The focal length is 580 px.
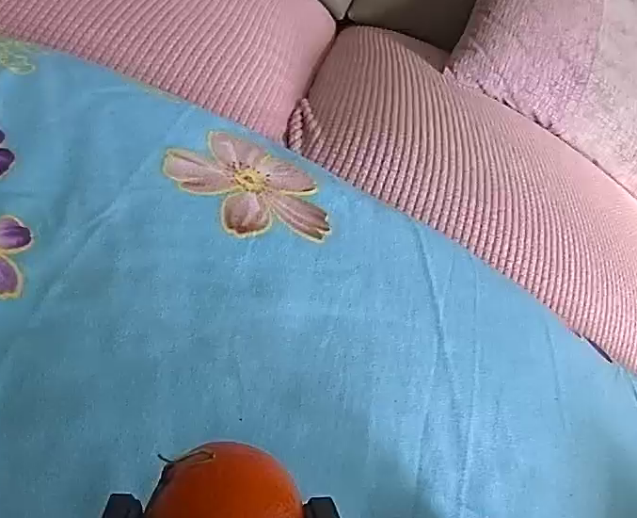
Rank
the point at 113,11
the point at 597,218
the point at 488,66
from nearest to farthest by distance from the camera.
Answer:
the point at 113,11 → the point at 597,218 → the point at 488,66

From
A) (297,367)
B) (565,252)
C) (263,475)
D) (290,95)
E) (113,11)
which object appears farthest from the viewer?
(290,95)

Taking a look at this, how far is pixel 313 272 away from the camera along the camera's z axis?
0.870 ft

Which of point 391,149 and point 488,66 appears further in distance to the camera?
point 488,66

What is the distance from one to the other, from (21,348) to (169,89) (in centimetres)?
25.5

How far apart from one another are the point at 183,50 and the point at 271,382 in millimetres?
297

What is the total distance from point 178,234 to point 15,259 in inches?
2.80

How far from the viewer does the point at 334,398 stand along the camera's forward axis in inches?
8.56

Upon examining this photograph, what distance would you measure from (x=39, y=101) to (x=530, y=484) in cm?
29.9

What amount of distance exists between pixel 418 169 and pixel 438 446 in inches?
9.99

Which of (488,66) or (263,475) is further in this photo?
(488,66)

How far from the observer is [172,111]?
30.6 centimetres

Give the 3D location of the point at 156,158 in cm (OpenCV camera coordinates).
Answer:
(-7.6, -5.0, 26.8)

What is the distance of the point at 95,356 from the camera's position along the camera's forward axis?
7.01 inches

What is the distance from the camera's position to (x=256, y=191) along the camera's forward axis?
0.290m

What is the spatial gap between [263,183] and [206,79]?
145mm

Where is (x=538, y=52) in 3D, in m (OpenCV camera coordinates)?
(0.285, -0.268, 0.669)

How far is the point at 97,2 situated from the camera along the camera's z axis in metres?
0.400

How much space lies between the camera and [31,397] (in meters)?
0.156

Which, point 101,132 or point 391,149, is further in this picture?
point 391,149

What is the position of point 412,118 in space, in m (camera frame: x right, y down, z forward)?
(0.086, -0.127, 0.505)

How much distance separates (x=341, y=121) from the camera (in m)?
0.467

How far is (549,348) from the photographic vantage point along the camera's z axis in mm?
326
